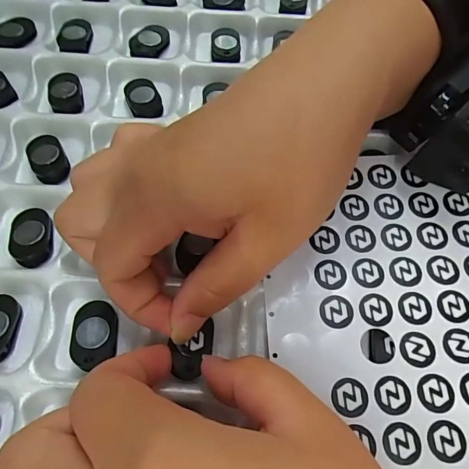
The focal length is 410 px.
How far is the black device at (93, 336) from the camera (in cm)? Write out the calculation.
Endpoints: (94, 300), (88, 372)
Physical span ≈ 3.0 cm
Apparent span = √((94 − 88)² + (372 − 300)²) = 72 px
Depth = focal length × physical span ÷ apparent span = 410 × 3.0 ÷ 72 = 17.1 cm
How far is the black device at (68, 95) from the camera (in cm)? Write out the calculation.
Endpoints: (65, 72), (65, 113)
Physical span ≈ 2.3 cm
Apparent span = 113 − 72 = 41 px
Depth = focal length × physical span ÷ apparent span = 410 × 2.3 ÷ 41 = 23.0 cm
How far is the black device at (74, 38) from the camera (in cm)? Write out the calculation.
Endpoints: (57, 36), (93, 36)
Physical span ≈ 2.2 cm
Apparent span = 93 − 57 = 36 px
Depth = focal length × physical span ÷ apparent span = 410 × 2.2 ÷ 36 = 25.1 cm
